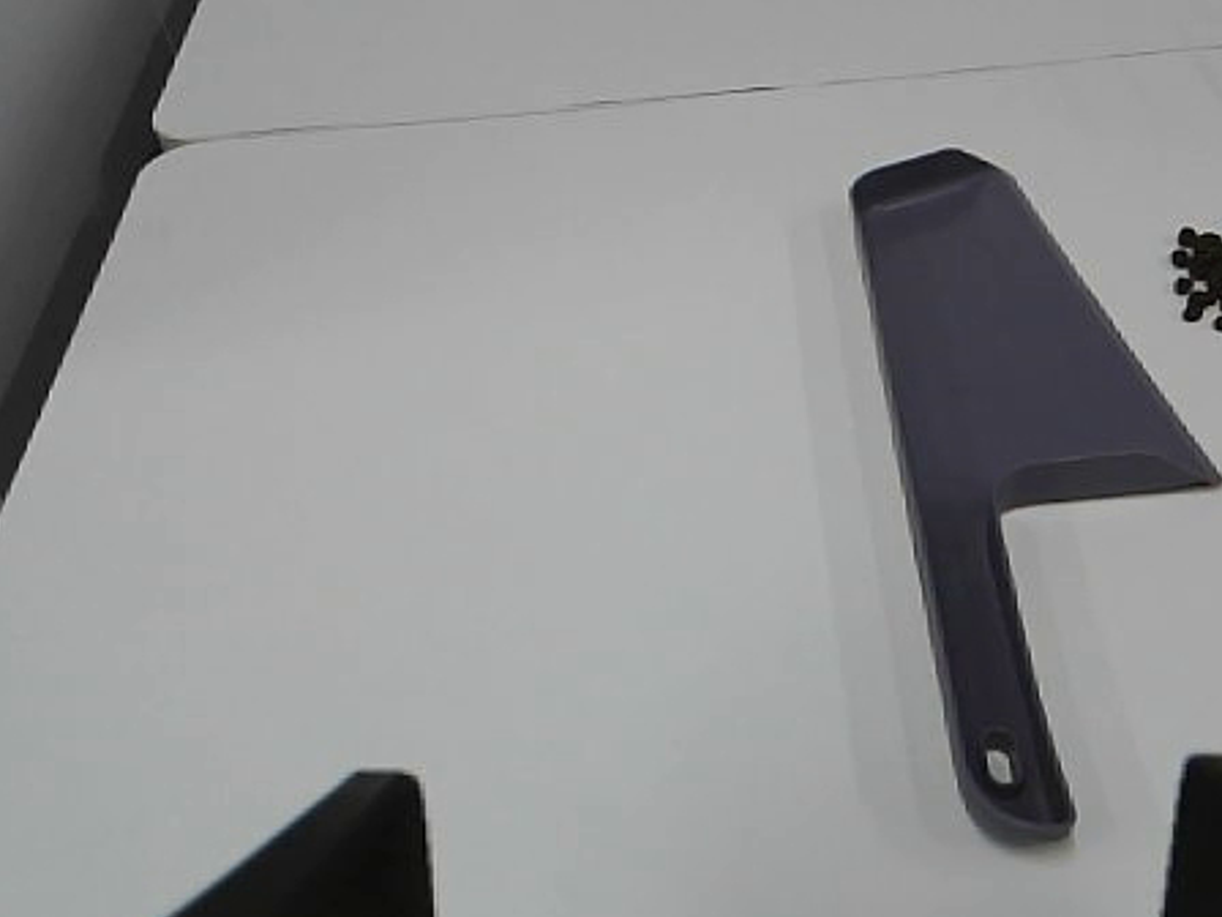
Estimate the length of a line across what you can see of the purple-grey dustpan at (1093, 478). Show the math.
Physical span ≈ 11.1 cm
Endpoints: (909, 512), (1207, 458)
Apparent span = √((1207 - 909)² + (512 - 458)²) = 303 px
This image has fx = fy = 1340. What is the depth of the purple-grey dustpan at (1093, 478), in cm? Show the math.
Distance = focal length × physical span / apparent span = 1340 × 11.1 / 303 = 49.1 cm
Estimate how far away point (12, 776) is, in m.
0.43
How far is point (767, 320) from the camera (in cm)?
55.5
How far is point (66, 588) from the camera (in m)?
0.48
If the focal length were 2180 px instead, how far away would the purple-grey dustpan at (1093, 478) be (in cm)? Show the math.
Distance = focal length × physical span / apparent span = 2180 × 11.1 / 303 = 79.9 cm
